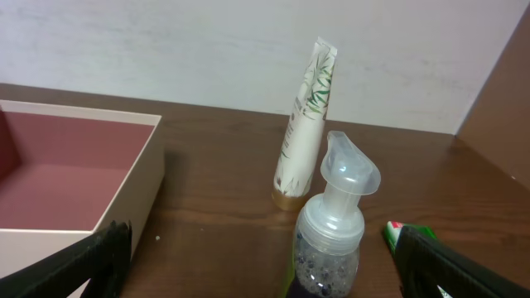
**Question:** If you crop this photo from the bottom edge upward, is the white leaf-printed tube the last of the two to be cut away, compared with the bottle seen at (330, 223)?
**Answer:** yes

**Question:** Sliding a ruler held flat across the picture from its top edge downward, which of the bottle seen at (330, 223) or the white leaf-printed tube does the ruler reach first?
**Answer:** the white leaf-printed tube

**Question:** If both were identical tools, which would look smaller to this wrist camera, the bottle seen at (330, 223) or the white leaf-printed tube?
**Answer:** the white leaf-printed tube

